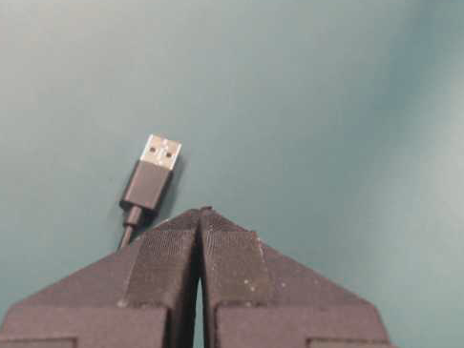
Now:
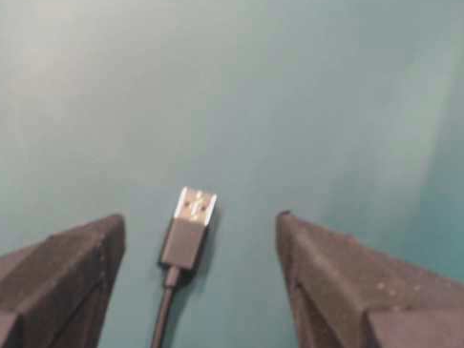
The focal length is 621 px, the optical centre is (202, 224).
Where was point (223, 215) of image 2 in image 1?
[187, 162]
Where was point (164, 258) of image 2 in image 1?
[127, 198]
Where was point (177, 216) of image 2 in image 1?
[142, 160]
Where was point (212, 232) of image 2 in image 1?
[176, 177]
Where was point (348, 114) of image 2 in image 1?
[312, 82]
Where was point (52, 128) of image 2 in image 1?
[25, 68]
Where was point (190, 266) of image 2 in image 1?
[152, 207]
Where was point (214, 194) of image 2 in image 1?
[179, 143]
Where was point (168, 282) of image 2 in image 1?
[129, 221]
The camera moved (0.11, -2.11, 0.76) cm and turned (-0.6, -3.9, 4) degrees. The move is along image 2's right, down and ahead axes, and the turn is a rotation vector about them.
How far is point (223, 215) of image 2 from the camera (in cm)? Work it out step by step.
In image 1: (187, 162)
Lens distortion: small
Without the rotation = (187, 162) rotated by (0.6, 3.9, -4) degrees = (225, 155)
Disparity in y = 155 - 215 = -60 px
Pixels from centre = 155 - 224 = -69 px
Depth = (focal length * move down - pixels from centre * move ahead) / disparity = (621 * (-2.11) - (-69) * 0.76) / (-60) = (-1310.31 - (-52.44)) / (-60) = -1257.87 / (-60) = 21.0 cm
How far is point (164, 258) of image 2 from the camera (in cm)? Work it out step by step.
In image 1: (127, 198)
Lens distortion: small
Without the rotation = (127, 198) rotated by (0.6, 3.9, -4) degrees = (168, 195)
Disparity in y = 195 - 258 = -63 px
Pixels from centre = 195 - 224 = -29 px
Depth = (focal length * move down - pixels from centre * move ahead) / disparity = (621 * (-2.11) - (-29) * 0.76) / (-63) = (-1310.31 - (-22.04)) / (-63) = -1288.27 / (-63) = 20.4 cm
